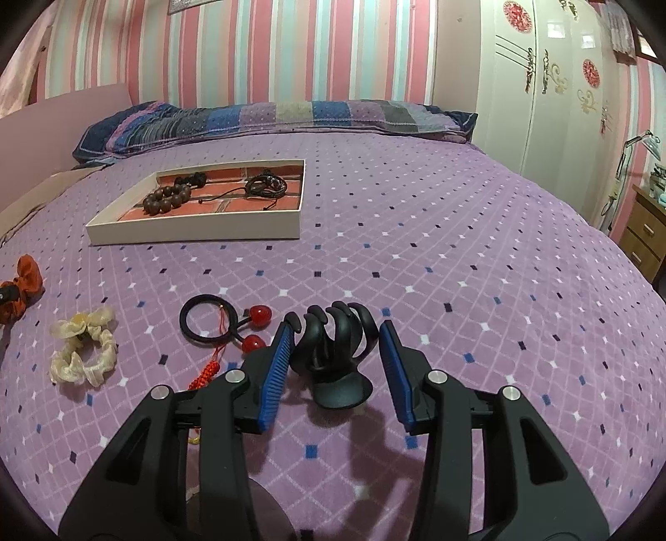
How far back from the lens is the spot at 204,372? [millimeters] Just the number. 120
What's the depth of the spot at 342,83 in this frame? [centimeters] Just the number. 138.0
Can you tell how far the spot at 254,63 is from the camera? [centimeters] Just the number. 124.8
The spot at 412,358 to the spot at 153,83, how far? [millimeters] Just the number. 2216
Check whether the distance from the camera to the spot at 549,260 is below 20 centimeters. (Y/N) N
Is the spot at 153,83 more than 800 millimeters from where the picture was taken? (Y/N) Y
